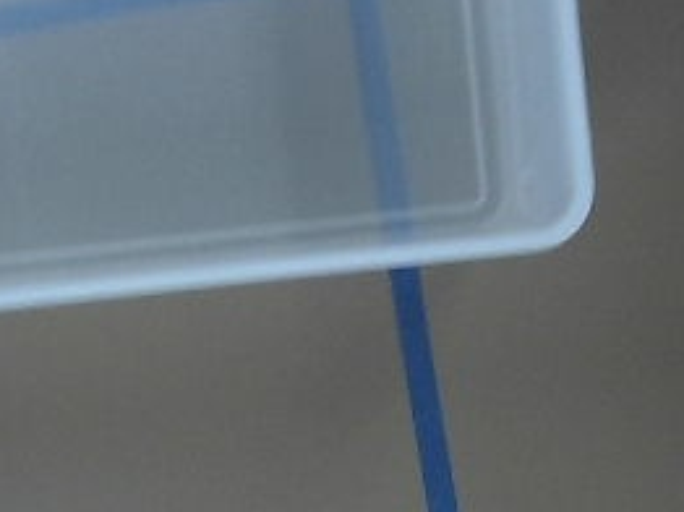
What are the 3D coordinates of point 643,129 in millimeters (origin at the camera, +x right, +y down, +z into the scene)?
(105, -44, 425)

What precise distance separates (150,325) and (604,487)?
167 millimetres

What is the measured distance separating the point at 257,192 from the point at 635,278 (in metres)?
0.135

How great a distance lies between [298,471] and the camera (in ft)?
1.377

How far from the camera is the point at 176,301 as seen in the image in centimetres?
42.6

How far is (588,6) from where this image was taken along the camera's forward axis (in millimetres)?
429

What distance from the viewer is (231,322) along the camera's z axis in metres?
0.425

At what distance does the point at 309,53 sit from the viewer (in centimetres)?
42.9

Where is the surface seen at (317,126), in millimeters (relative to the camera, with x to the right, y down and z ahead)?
(-9, -45, 428)

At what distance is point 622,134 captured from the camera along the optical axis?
425mm

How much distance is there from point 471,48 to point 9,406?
0.205 meters

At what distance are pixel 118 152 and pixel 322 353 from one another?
0.101m

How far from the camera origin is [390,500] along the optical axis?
0.418 m

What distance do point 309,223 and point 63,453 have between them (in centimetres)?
11.8

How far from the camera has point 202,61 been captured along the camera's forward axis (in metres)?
0.431

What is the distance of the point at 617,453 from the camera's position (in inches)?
16.38

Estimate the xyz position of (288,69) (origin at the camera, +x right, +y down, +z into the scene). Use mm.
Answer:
(-19, -66, 430)

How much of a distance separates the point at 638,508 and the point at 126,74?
234 millimetres
